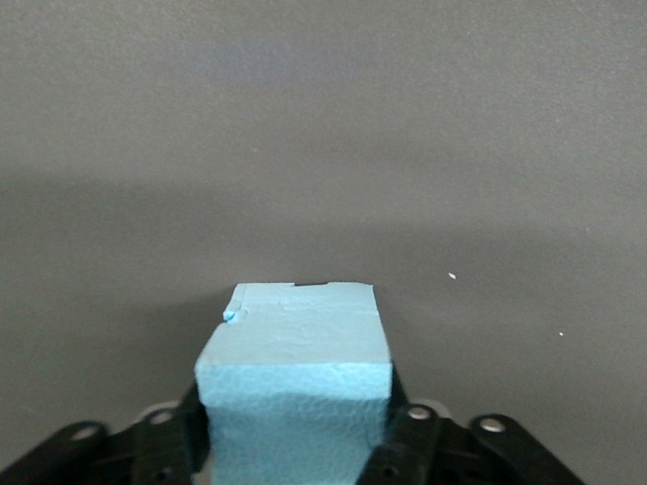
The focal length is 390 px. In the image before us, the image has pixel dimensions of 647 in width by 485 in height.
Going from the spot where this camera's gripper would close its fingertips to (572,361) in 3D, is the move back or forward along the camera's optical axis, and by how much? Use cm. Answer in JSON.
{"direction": "forward", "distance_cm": 2.0}

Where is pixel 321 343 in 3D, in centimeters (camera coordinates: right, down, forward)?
(-0.2, 3.2, 12.9)

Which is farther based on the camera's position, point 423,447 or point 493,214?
point 493,214

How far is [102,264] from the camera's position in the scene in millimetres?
167

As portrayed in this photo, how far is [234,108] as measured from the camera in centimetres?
15.1

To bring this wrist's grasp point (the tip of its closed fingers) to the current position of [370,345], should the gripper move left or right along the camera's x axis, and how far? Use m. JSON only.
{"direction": "right", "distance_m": 0.025}

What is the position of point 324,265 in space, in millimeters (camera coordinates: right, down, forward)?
(-1, 8, 169)

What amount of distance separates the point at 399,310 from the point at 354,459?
0.066 m

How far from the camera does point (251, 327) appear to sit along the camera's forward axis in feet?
0.450

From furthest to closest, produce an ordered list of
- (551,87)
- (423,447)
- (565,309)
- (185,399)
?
(565,309), (551,87), (185,399), (423,447)

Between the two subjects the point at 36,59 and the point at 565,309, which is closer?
the point at 36,59

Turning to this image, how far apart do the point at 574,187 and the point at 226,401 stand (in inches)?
6.20

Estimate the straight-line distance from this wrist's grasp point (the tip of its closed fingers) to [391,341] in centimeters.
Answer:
4.7

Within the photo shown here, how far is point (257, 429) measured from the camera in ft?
0.407

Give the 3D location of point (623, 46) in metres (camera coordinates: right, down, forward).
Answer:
(0.113, -0.076, 0.148)

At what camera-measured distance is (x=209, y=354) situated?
4.76 inches

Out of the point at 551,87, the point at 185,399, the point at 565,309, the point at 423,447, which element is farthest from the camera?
the point at 565,309

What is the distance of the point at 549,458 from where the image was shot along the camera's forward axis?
3.66 inches

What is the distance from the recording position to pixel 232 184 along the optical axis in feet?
0.522

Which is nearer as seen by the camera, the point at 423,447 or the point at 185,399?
the point at 423,447

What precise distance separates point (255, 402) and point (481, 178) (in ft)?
0.396

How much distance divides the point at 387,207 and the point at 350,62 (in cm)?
5.8

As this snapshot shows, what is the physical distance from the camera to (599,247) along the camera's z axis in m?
0.170

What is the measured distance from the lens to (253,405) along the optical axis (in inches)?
4.76

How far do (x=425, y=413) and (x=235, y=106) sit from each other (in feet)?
0.417

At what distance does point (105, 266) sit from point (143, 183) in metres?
0.041

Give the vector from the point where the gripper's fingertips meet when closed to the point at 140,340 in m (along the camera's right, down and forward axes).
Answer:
(-0.074, -0.020, 0.013)
